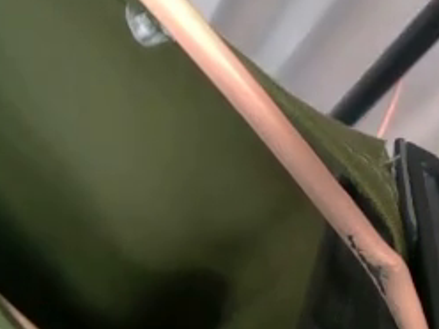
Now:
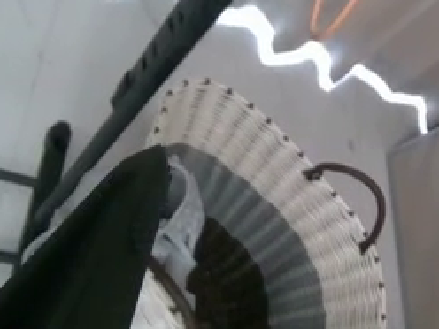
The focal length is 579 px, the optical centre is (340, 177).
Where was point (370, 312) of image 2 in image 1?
out of view
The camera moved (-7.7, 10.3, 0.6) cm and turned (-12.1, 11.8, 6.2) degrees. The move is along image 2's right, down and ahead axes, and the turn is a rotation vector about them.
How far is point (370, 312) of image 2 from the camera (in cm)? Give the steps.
Same point in image 1: out of view, so can't triangulate
Estimated depth ≈ 84.5 cm
